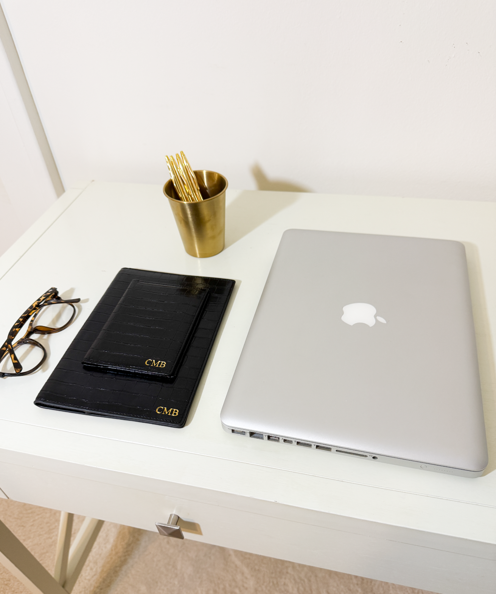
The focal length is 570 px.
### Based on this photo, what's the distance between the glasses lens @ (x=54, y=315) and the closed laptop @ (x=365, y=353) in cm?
approx. 34.6 cm

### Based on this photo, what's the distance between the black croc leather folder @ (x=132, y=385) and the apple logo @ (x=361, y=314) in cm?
approx. 23.7 cm

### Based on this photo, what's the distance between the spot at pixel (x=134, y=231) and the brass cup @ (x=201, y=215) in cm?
approx. 14.6 cm

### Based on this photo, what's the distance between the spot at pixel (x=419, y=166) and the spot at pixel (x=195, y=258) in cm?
approx. 32.6 cm

